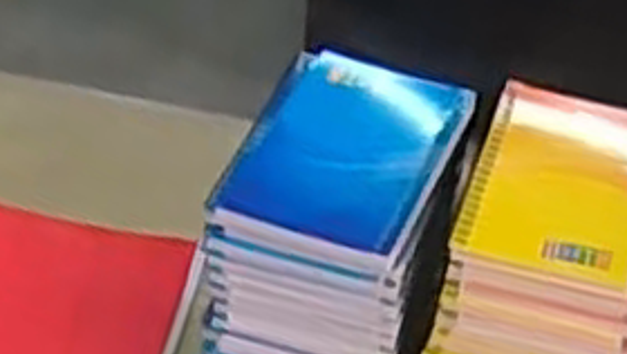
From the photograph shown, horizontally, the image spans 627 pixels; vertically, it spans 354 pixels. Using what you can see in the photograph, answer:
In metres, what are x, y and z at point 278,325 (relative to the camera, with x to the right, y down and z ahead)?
(-0.017, 0.074, 0.721)

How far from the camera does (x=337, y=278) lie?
683 mm

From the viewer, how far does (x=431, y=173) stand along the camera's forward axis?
69.9cm

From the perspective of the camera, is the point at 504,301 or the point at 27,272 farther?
the point at 27,272

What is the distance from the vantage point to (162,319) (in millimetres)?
883

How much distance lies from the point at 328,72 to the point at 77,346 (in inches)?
9.23

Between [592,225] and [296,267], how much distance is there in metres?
0.139

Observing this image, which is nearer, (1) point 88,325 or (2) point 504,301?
(2) point 504,301

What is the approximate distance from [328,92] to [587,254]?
16.0 centimetres

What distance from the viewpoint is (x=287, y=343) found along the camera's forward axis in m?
0.729

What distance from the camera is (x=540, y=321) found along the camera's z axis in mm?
674

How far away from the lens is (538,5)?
2.632 metres

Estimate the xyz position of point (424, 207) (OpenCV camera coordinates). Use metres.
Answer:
(0.053, 0.014, 0.694)

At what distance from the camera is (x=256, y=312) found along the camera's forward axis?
2.356 feet

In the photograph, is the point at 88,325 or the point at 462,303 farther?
the point at 88,325

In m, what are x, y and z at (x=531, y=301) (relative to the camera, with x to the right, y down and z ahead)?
(0.101, 0.058, 0.672)

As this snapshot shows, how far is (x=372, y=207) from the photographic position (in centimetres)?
67.4

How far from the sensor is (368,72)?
738 millimetres

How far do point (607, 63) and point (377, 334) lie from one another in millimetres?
2055

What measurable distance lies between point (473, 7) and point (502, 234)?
6.586 ft

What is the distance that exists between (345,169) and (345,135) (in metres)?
0.025
